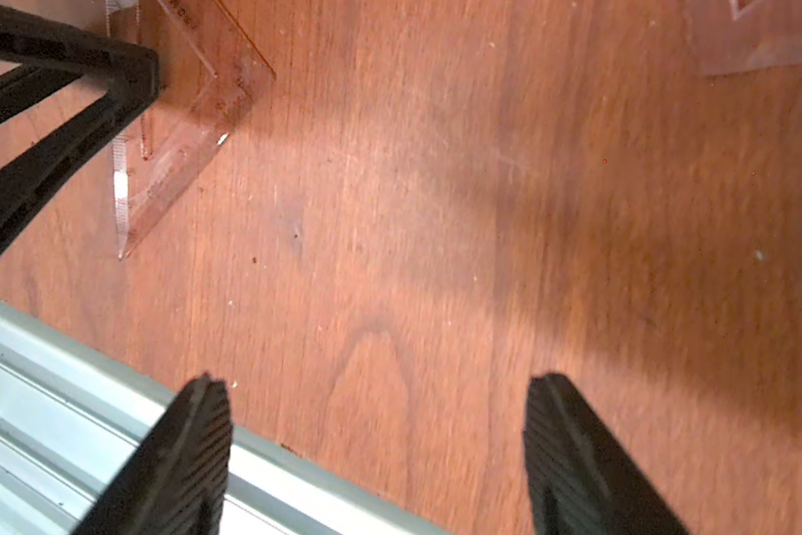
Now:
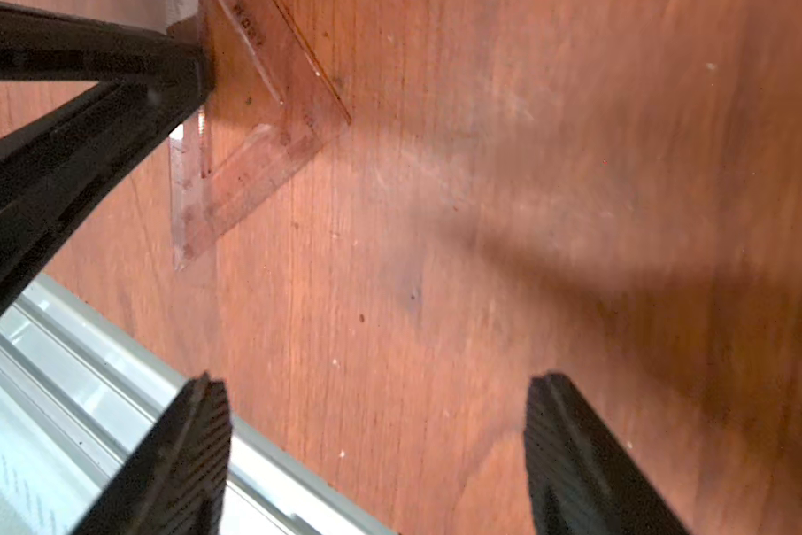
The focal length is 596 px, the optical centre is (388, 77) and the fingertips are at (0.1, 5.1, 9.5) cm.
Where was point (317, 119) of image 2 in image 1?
[246, 82]
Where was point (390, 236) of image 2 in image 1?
[279, 189]
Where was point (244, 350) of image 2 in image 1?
[149, 308]
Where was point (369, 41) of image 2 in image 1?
[265, 33]
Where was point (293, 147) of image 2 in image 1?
[223, 115]
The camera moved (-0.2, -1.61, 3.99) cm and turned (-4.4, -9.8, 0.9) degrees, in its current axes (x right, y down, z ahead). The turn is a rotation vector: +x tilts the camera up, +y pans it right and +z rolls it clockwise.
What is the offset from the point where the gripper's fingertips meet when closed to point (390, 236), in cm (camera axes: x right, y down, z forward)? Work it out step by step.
Match in image 1: (279, 189)
Lens distortion: small
Without the rotation = (279, 189) rotated by (4.4, 9.8, -0.9) degrees = (384, 142)
Shift in y = 142 - 236 = -94 px
Pixels from centre = 142 - 77 = 65 px
Depth = (focal length · move down - pixels from centre · move ahead) / shift = (596 · (-1.61) - 65 · 3.99) / (-94) = (-959.56 - 259.35) / (-94) = -1218.91 / (-94) = 13.0 cm
Right of the camera ≈ 0.1 cm
Down from the camera ≈ 3.2 cm
Offset = (right, down, depth) - fingertips = (0.1, 3.2, 13.0) - (0.1, 5.1, 9.5) = (0.0, -1.9, 3.5) cm
Between the fingers? no
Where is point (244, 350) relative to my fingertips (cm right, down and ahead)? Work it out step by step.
Match in image 1: (149, 308)
Lens distortion: small
Without the rotation = (149, 308) rotated by (4.4, 9.8, -0.9) degrees = (268, 249)
Shift in y = 249 - 350 = -101 px
Pixels from centre = 249 - 77 = 172 px
Depth = (focal length · move down - pixels from centre · move ahead) / shift = (596 · (-1.61) - 172 · 3.99) / (-101) = (-959.56 - 686.28) / (-101) = -1645.84 / (-101) = 16.3 cm
Right of the camera ≈ -3.9 cm
Down from the camera ≈ 6.9 cm
Offset = (right, down, depth) - fingertips = (-3.9, 6.9, 16.3) - (0.1, 5.1, 9.5) = (-4.0, 1.8, 6.8) cm
Between the fingers? no
